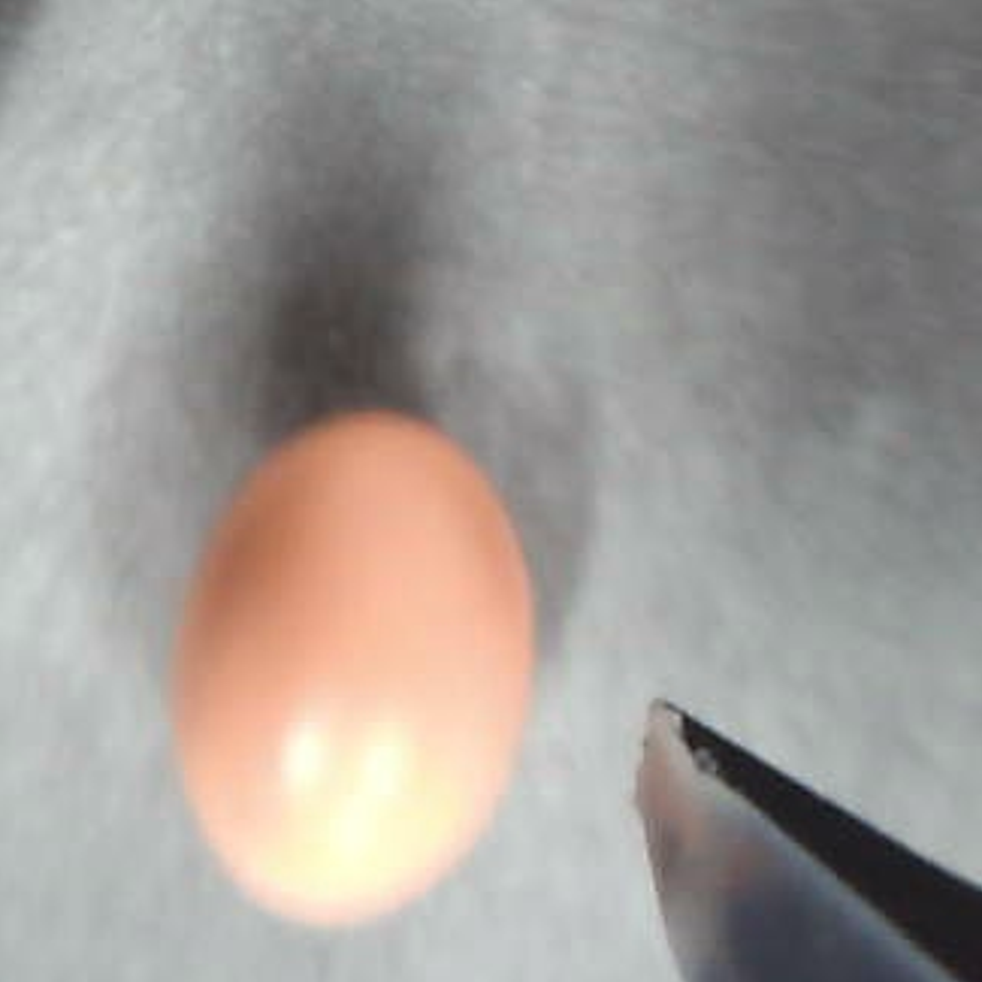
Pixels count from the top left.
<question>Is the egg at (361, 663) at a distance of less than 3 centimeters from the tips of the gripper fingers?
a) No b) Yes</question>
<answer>b)</answer>
